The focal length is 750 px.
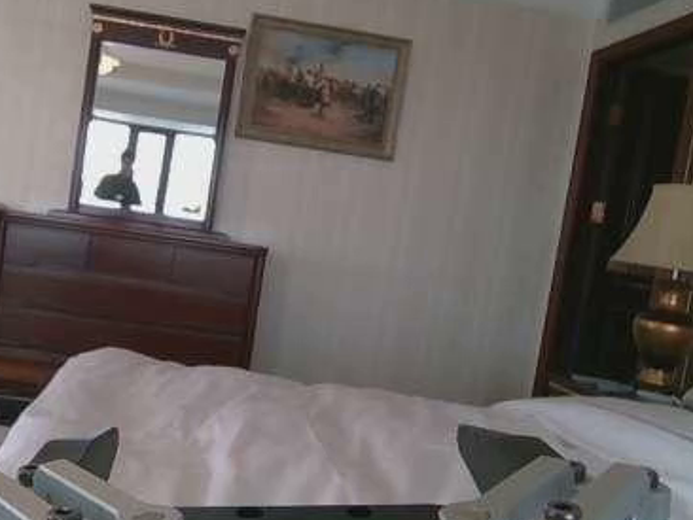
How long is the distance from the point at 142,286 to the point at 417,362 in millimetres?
1545

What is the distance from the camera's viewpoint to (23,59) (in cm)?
342.3

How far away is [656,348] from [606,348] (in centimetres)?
125.0

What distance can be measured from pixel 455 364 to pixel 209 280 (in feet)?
4.863

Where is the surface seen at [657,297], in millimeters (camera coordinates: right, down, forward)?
(1101, 137, 2825)

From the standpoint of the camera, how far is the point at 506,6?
3.959 metres

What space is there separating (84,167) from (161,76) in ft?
1.894

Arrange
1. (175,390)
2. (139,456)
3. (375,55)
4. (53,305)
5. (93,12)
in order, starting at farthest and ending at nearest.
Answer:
(375,55)
(93,12)
(53,305)
(175,390)
(139,456)

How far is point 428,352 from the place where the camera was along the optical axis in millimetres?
3975

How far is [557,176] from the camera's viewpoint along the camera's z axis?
407.8 cm

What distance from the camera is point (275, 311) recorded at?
12.403ft

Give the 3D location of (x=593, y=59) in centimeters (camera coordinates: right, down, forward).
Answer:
(124.2, -102.1, 399.9)

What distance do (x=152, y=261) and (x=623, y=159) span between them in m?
2.412

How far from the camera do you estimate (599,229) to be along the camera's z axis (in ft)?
12.973

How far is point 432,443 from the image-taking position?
1.387 m

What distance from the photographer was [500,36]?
3962 millimetres

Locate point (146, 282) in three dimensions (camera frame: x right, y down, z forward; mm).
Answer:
(-860, 98, 3139)

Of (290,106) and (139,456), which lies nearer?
(139,456)

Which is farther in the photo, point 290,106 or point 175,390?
point 290,106

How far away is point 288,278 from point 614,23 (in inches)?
80.51

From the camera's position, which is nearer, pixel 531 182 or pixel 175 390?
pixel 175 390

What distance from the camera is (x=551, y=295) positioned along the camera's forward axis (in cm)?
402.9

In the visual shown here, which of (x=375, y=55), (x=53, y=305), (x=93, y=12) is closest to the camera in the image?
(x=53, y=305)
